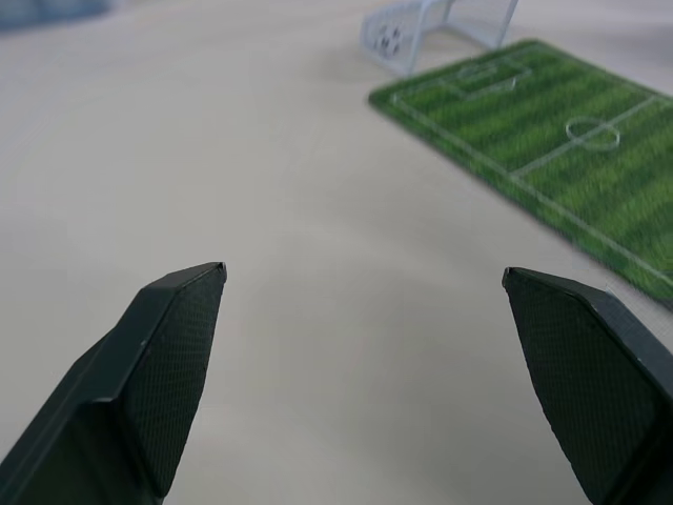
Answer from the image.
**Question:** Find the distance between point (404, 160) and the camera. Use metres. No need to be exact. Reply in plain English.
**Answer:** The z-distance from the camera to point (404, 160) is 0.25 m.

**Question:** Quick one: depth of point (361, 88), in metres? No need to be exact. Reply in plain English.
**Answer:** The estimated depth of point (361, 88) from the camera is 0.31 m.

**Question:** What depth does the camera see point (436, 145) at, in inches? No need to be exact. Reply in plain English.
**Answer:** Point (436, 145) sits 10 in from the camera.

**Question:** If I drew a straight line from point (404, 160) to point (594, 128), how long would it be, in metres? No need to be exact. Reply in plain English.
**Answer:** The distance of point (404, 160) from point (594, 128) is about 0.14 m.

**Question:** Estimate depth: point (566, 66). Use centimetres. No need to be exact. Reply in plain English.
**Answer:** Relative to the camera, point (566, 66) sits at a depth of 34 cm.

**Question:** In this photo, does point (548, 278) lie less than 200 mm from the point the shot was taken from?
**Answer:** yes

